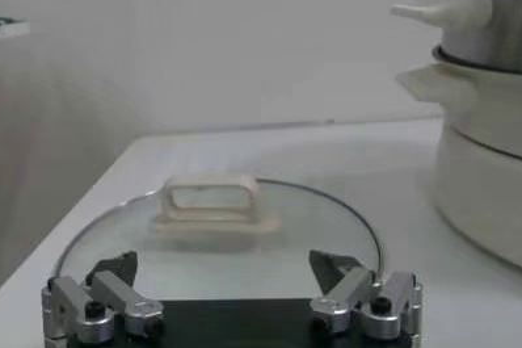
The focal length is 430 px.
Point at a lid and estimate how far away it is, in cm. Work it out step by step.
Location: (243, 248)
Edges: (76, 237), (375, 237)
Apparent span = 375 − 76 = 299 px
Real span ≈ 28.7 cm
Distance = focal length × real span ÷ apparent span = 430 × 28.7 ÷ 299 = 41.3 cm
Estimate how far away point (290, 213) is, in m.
0.435
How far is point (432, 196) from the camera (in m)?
0.441
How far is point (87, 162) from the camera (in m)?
0.792
